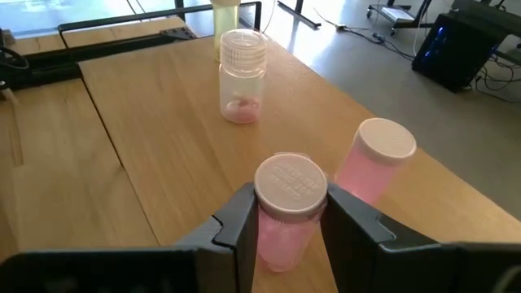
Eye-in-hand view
[INFO] the white cap near x=290, y=178 ↔ the pink bottle near x=384, y=142 distance: 0.05 metres
[INFO] deeper of the white cap near x=290, y=178 and the pink bottle near x=384, y=142: the pink bottle
